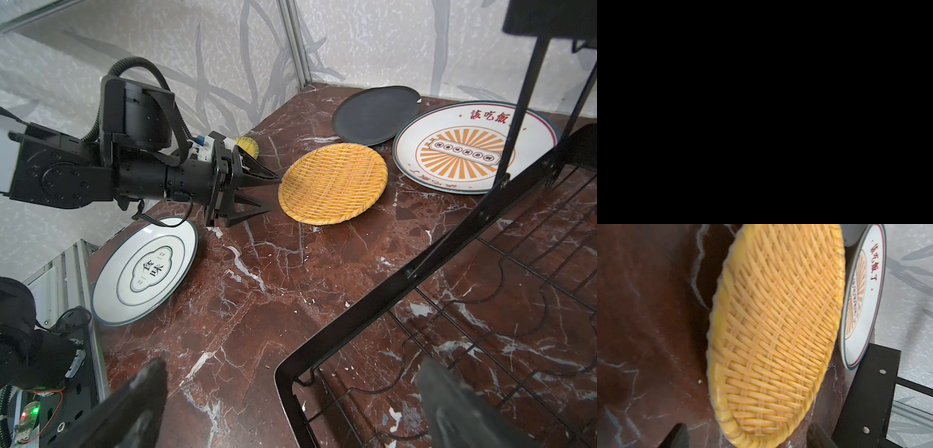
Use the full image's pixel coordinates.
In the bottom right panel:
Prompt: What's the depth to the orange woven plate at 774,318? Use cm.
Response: roughly 16 centimetres

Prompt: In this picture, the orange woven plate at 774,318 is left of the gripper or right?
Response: right

